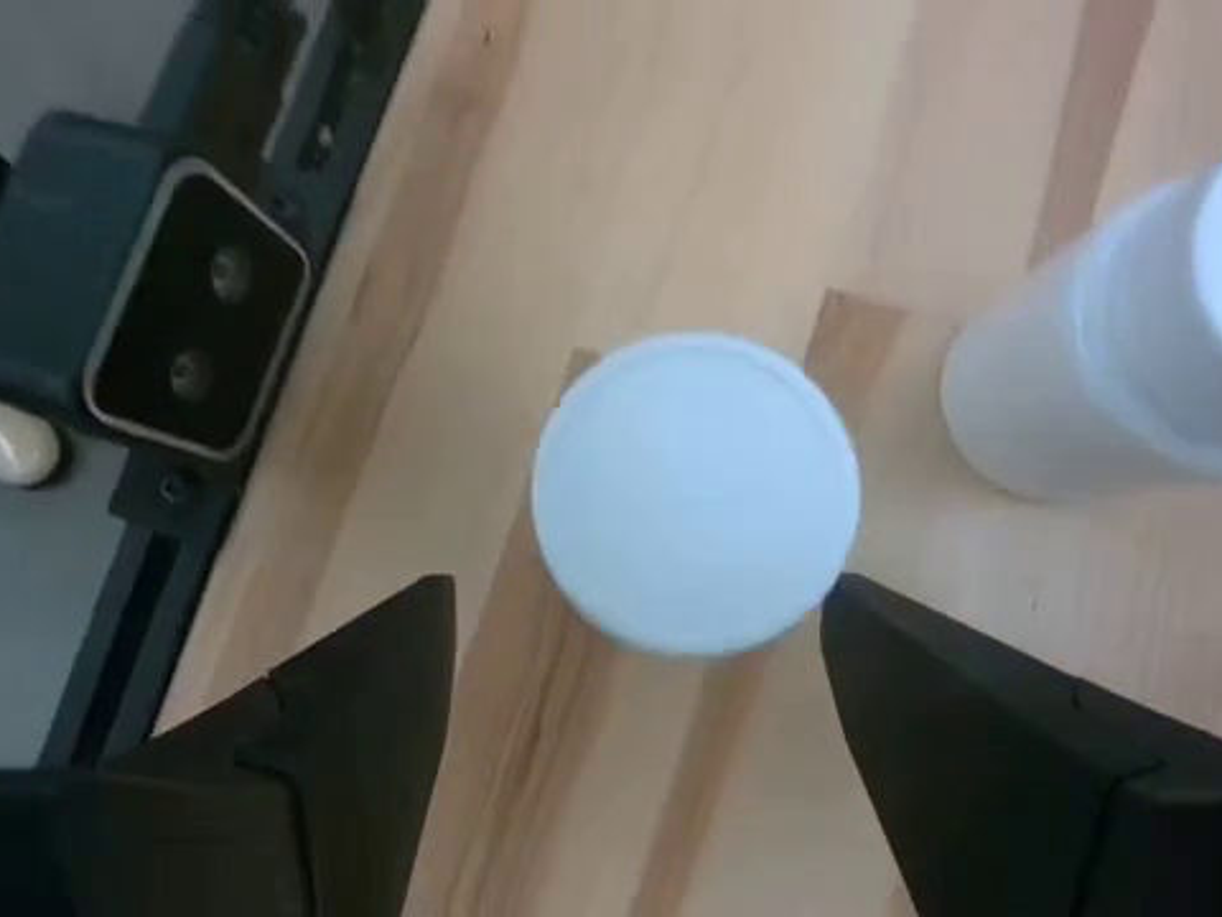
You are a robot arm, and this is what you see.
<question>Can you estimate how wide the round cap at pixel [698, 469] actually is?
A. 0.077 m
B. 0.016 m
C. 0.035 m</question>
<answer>C.</answer>
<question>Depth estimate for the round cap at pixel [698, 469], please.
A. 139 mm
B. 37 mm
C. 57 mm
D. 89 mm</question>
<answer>D.</answer>
